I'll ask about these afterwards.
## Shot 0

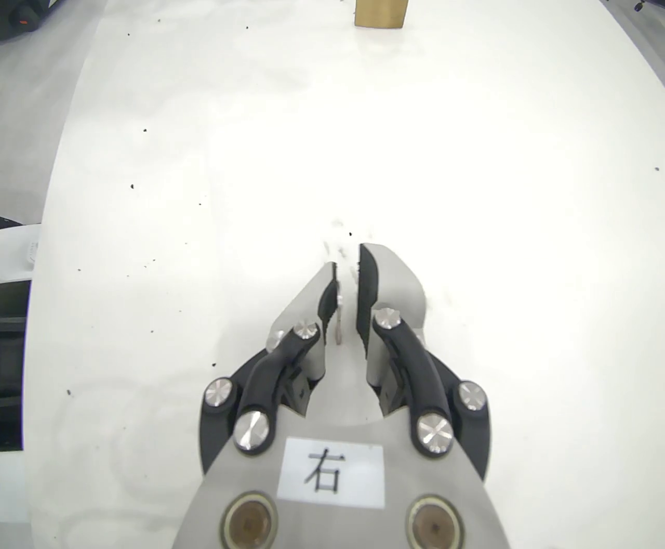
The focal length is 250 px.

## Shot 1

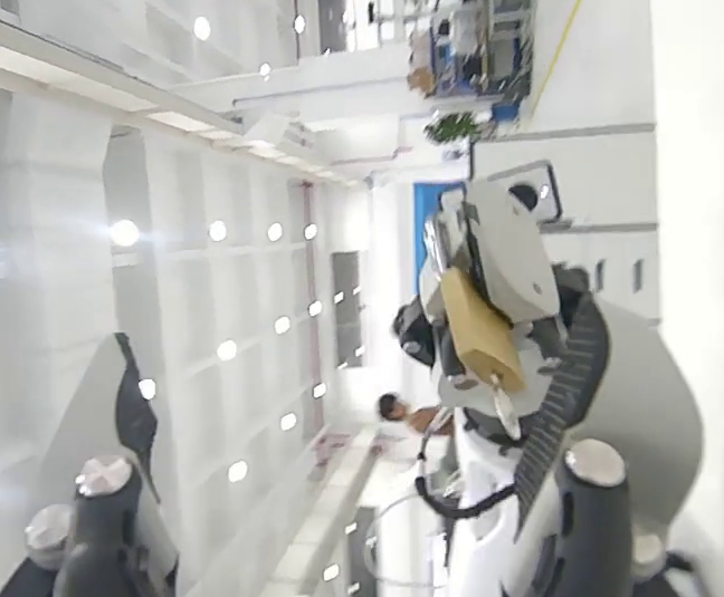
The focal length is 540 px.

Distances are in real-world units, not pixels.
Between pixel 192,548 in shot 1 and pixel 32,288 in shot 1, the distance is three hundred thirty-four centimetres.
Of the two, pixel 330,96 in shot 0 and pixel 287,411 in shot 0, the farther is pixel 330,96 in shot 0.
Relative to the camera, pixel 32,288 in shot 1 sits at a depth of three hundred seventy-four centimetres.
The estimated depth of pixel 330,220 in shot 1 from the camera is eight hundred forty-two centimetres.
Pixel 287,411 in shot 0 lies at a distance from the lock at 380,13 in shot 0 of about twenty-nine centimetres.
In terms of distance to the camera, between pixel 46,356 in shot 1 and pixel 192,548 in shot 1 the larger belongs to pixel 192,548 in shot 1.
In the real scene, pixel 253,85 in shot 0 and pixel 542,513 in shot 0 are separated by thirty-two centimetres, point to point.
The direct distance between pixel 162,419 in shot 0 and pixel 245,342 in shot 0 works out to six centimetres.
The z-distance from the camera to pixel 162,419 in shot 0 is twelve centimetres.
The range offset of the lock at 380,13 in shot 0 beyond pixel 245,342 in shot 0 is seven centimetres.
